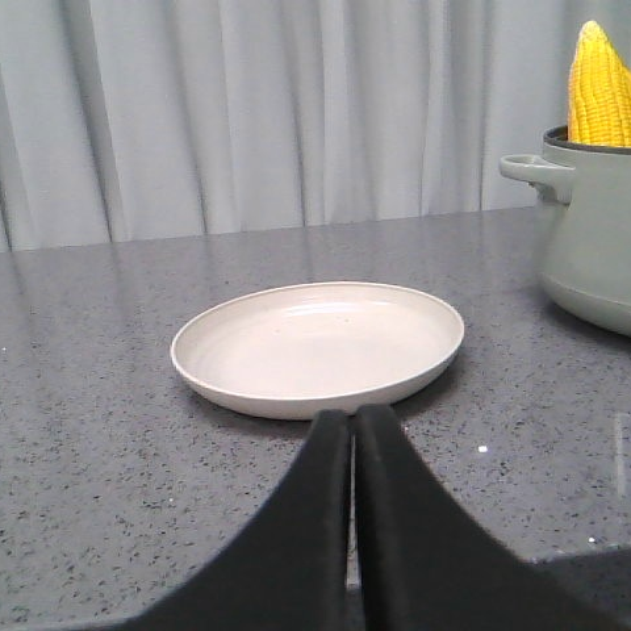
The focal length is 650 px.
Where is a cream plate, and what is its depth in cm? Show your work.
Location: (296, 351)
Edges: (175, 366), (463, 334)
Size in the image = sqrt((463 - 175)^2 + (366 - 334)^2) = 290 px
Actual size ≈ 18.5 cm
Depth = focal length * actual size / size in the image = 650 * 18.5 / 290 = 41.5 cm
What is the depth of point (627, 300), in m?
0.418
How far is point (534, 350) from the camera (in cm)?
45.3
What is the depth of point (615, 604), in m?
0.280
